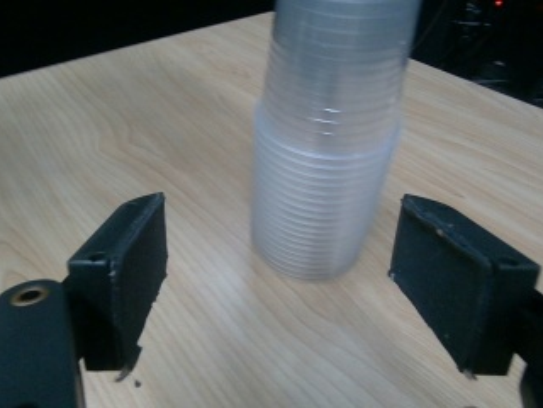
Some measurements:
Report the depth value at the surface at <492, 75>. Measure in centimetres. Somewhere near 173.2 cm.
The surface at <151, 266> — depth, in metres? Its depth is about 0.089 m.
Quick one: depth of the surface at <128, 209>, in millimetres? It's 89 mm away.
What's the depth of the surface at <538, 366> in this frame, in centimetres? Close to 6.7 cm.
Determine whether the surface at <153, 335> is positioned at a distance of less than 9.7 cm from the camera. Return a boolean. false
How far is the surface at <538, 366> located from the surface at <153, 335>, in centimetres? Estimated: 16.6 cm.
